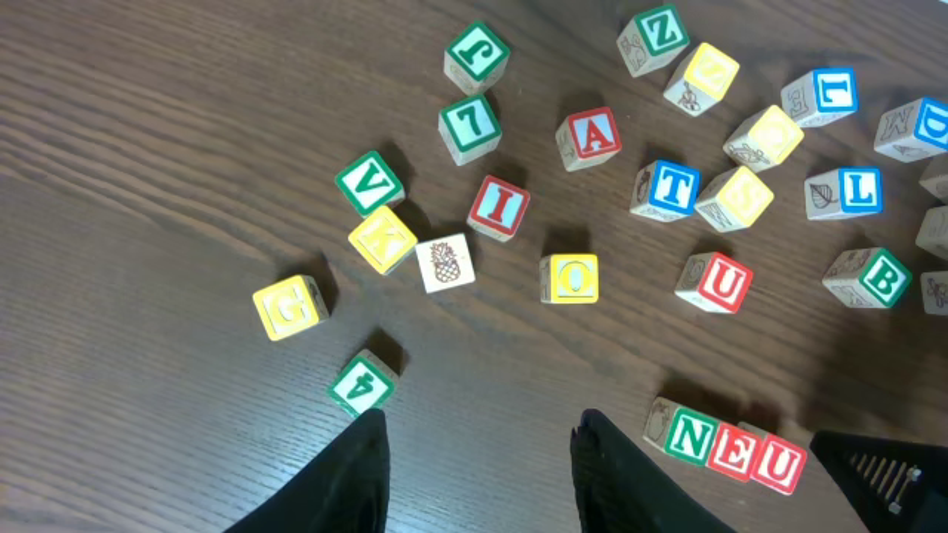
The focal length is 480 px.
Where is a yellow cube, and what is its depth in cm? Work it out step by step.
Pixel: (735, 199)
Edges: (713, 179), (755, 221)
Size in the image = sqrt((755 - 713)^2 + (221 - 179)^2) = 59 px
Actual size ≈ 3.8 cm
Depth = focal length * actual size / size in the image = 480 * 3.8 / 59 = 30.9 cm
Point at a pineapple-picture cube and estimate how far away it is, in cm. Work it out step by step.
Pixel: (446, 264)
Edges: (439, 238), (451, 287)
Size in the image = sqrt((451 - 439)^2 + (287 - 238)^2) = 50 px
Actual size ≈ 3.0 cm
Depth = focal length * actual size / size in the image = 480 * 3.0 / 50 = 28.8 cm
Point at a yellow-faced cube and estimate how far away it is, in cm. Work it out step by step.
Pixel: (382, 239)
Edges: (364, 220), (402, 258)
Size in the image = sqrt((402 - 364)^2 + (258 - 220)^2) = 54 px
Actual size ≈ 3.1 cm
Depth = focal length * actual size / size in the image = 480 * 3.1 / 54 = 27.6 cm
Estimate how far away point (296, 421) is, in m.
0.302
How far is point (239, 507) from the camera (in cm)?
29.6
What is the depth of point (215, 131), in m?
0.307
